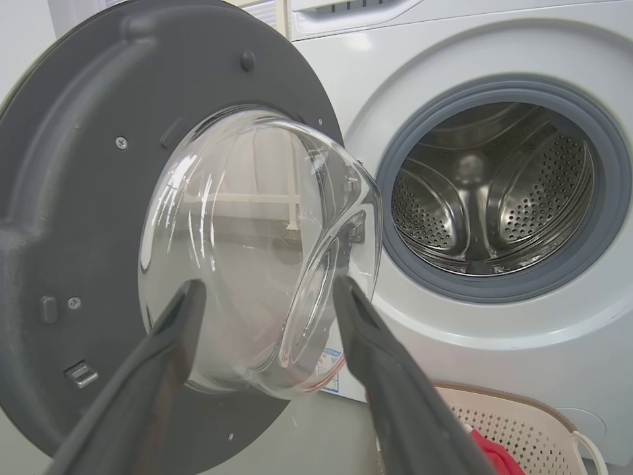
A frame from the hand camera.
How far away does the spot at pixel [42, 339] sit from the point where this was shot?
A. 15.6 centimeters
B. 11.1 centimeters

A

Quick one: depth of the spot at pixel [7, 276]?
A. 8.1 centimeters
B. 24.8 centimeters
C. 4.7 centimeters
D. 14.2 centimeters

D

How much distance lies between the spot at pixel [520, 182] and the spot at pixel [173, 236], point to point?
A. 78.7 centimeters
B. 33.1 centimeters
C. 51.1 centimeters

A

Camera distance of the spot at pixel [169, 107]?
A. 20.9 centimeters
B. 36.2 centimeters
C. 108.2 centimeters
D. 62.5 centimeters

A

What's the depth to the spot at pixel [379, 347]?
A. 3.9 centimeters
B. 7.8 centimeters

B

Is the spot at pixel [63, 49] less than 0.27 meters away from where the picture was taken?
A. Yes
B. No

A

